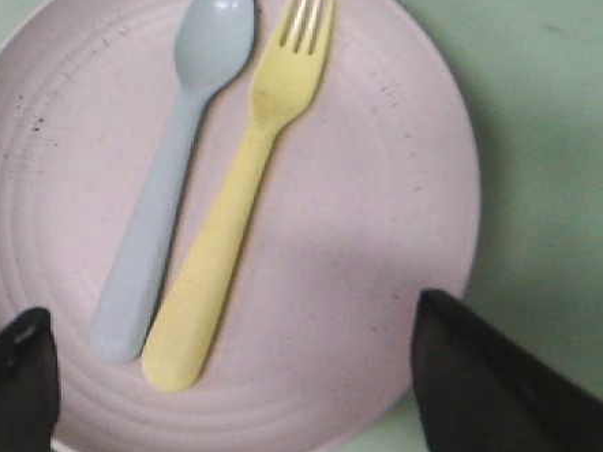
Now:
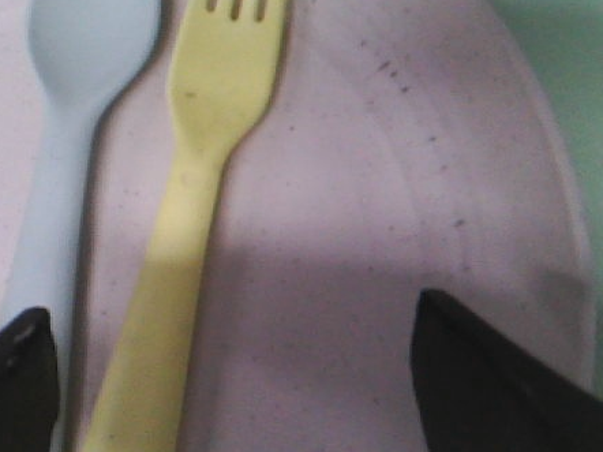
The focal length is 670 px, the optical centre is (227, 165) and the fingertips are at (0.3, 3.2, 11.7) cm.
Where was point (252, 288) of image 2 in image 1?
[285, 212]
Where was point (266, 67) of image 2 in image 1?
[311, 82]
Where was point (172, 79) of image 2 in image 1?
[253, 83]
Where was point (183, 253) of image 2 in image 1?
[244, 184]
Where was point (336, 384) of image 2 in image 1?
[327, 277]
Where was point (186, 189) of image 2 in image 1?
[251, 145]
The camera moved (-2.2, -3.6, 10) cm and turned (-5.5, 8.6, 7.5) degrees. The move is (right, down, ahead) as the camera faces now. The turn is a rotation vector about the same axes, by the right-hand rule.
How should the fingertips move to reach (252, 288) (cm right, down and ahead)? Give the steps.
In image 1: (285, 212)
Lens distortion: small
With the camera's turn undone = (285, 212) rotated by (5.5, -8.6, -7.5) degrees = (186, 146)
Disparity in y = 146 - 288 = -142 px
Pixels from centre = 146 - 165 = -19 px
Depth = (focal length * move down - pixels from centre * move ahead) / disparity = (670 * (-3.6) - (-19) * 10) / (-142) = (-2412 - (-190)) / (-142) = -2222 / (-142) = 15.6 cm
Right of the camera = (x - centre x) * depth / focal length = (252 - 227) * 15.6 / 670 = 0.6 cm
Down from the camera = (y - centre y) * depth / focal length = (288 - 165) * 15.6 / 670 = 2.9 cm
Offset = (right, down, depth) - fingertips = (0.6, 2.9, 15.6) - (0.3, 3.2, 11.7) = (0.3, -0.3, 3.9) cm
Between the fingers? no
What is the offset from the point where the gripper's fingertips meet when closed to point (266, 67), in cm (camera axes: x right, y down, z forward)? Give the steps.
In image 1: (311, 82)
Lens distortion: small
With the camera's turn undone = (311, 82) rotated by (5.5, -8.6, -7.5) degrees = (195, 13)
Disparity in x = 195 - 266 = -71 px
Pixels from centre = 195 - 227 = -32 px
Depth = (focal length * move right - pixels from centre * move ahead) / disparity = (670 * (-2.2) - (-32) * 10) / (-71) = (-1474 - (-320)) / (-71) = -1154 / (-71) = 16.3 cm
Right of the camera = (x - centre x) * depth / focal length = (266 - 227) * 16.3 / 670 = 0.9 cm
Down from the camera = (y - centre y) * depth / focal length = (67 - 165) * 16.3 / 670 = -2.4 cm
Offset = (right, down, depth) - fingertips = (0.9, -2.4, 16.3) - (0.3, 3.2, 11.7) = (0.6, -5.6, 4.6) cm
Between the fingers? no
